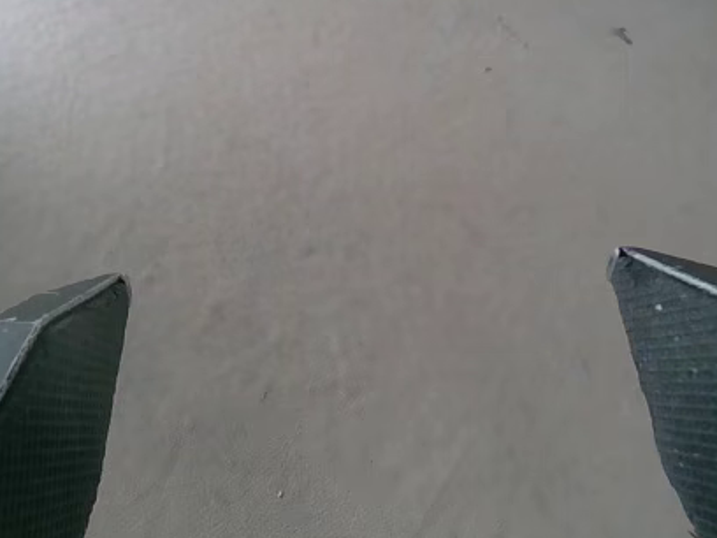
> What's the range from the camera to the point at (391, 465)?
Roughly 5.0 in.
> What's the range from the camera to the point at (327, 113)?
Roughly 7.2 in.
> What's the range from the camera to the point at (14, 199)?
Roughly 6.0 in.
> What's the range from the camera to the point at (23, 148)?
Roughly 6.3 in.
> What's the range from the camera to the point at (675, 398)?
Roughly 3.5 in.
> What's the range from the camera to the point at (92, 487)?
Roughly 3.4 in.
